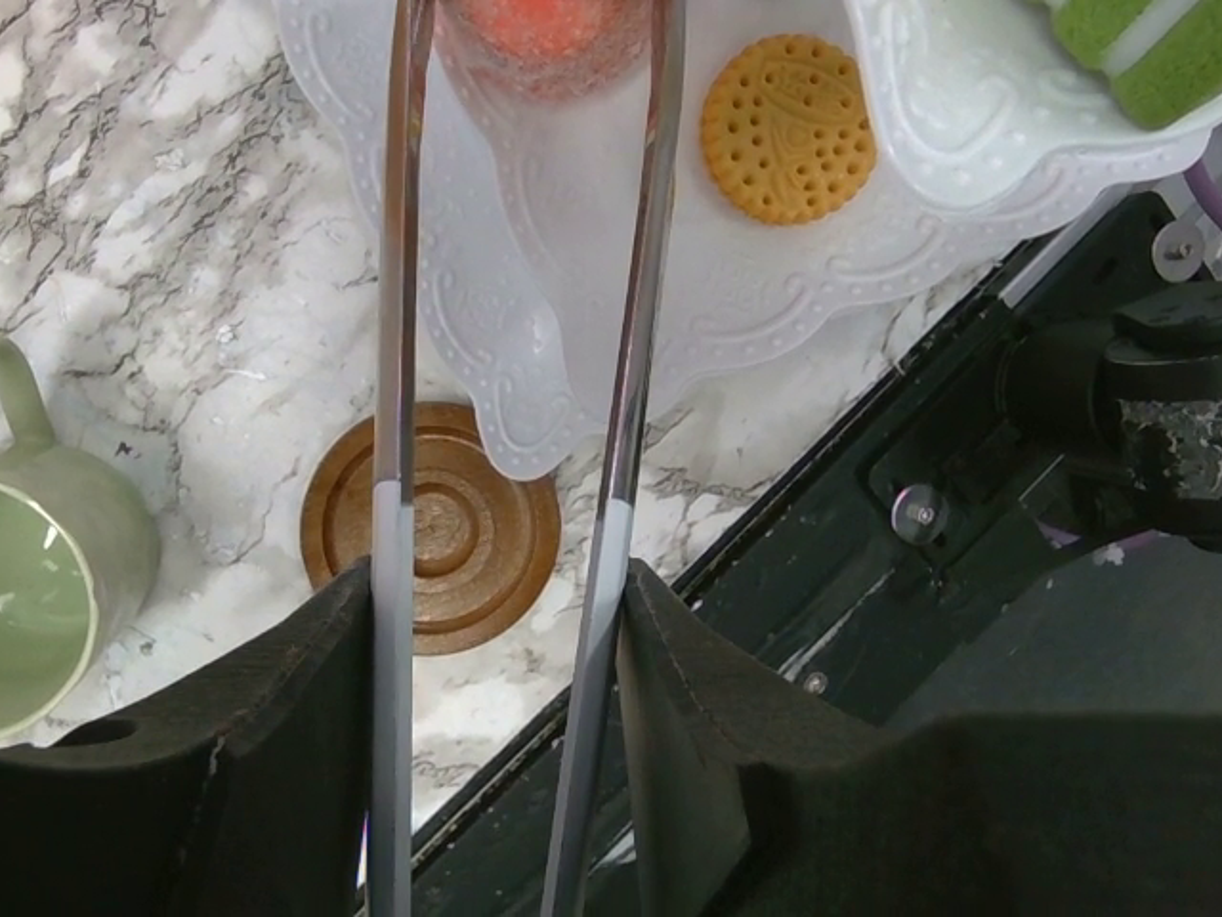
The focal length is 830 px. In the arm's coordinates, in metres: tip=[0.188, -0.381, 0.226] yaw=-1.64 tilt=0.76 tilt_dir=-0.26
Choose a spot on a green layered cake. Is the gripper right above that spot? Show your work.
Green layered cake: at (1173, 48)
Spot straight below the gripper: (432, 453)
Offset right in the image ≈ 0.062 m
Offset up in the image ≈ 0.070 m
Image right, in the arm's axes = (cos(yaw), sin(yaw)) = (cos(-1.64), sin(-1.64)) = (-0.069, -0.998)
Image up, in the arm's axes = (-sin(yaw), cos(yaw)) = (0.998, -0.069)
Move = offset right × image right + offset up × image up = 0.062 × (-0.069, -0.998) + 0.070 × (0.998, -0.069) = (0.066, -0.067) m
Goal = tip + move = (0.188, -0.381) + (0.066, -0.067) = (0.254, -0.448) m
Distance to move = √(0.066² + (-0.067)²) = 0.094 m
Lined up (within 0.02 m)? 0.094 ≥ 0.02, so no
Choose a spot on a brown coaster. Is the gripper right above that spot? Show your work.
Brown coaster: at (485, 516)
Spot straight below the gripper: (432, 453)
Offset right in the image ≈ 0.022 m
Offset up in the image ≈ -0.029 m
Image right, in the arm's axes = (cos(yaw), sin(yaw)) = (cos(-1.64), sin(-1.64)) = (-0.069, -0.998)
Image up, in the arm's axes = (-sin(yaw), cos(yaw)) = (0.998, -0.069)
Move = offset right × image right + offset up × image up = 0.022 × (-0.069, -0.998) + (-0.029) × (0.998, -0.069) = (-0.030, -0.020) m
Goal = tip + move = (0.188, -0.381) + (-0.030, -0.020) = (0.158, -0.401) m
Distance to move = √((-0.030)² + (-0.020)²) = 0.036 m
Lined up (within 0.02 m)? 0.036 ≥ 0.02, so no
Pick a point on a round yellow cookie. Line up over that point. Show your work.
Round yellow cookie: at (789, 151)
Spot straight below the gripper: (432, 453)
Offset right in the image ≈ 0.085 m
Offset up in the image ≈ 0.092 m
Image right, in the arm's axes = (cos(yaw), sin(yaw)) = (cos(-1.64), sin(-1.64)) = (-0.069, -0.998)
Image up, in the arm's axes = (-sin(yaw), cos(yaw)) = (0.998, -0.069)
Move = offset right × image right + offset up × image up = 0.085 × (-0.069, -0.998) + 0.092 × (0.998, -0.069) = (0.086, -0.091) m
Goal = tip + move = (0.188, -0.381) + (0.086, -0.091) = (0.274, -0.472) m
Distance to move = √(0.086² + (-0.091)²) = 0.125 m
Already lined up (within 0.02 m)? 0.125 ≥ 0.02, so no
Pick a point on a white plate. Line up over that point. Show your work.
White plate: at (997, 119)
Spot straight below the gripper: (432, 453)
Offset right in the image ≈ 0.050 m
Offset up in the image ≈ 0.066 m
Image right, in the arm's axes = (cos(yaw), sin(yaw)) = (cos(-1.64), sin(-1.64)) = (-0.069, -0.998)
Image up, in the arm's axes = (-sin(yaw), cos(yaw)) = (0.998, -0.069)
Move = offset right × image right + offset up × image up = 0.050 × (-0.069, -0.998) + 0.066 × (0.998, -0.069) = (0.062, -0.054) m
Goal = tip + move = (0.188, -0.381) + (0.062, -0.054) = (0.250, -0.435) m
Distance to move = √(0.062² + (-0.054)²) = 0.082 m
Already lined up (within 0.02 m)? 0.082 ≥ 0.02, so no
